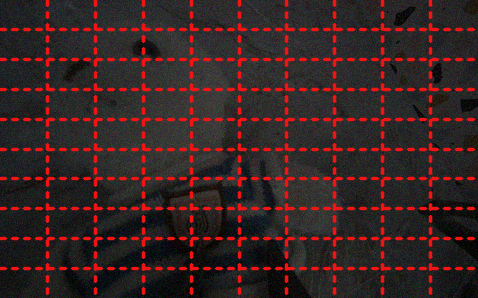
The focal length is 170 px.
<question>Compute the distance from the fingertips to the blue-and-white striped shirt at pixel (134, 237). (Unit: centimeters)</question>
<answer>5.3 cm</answer>
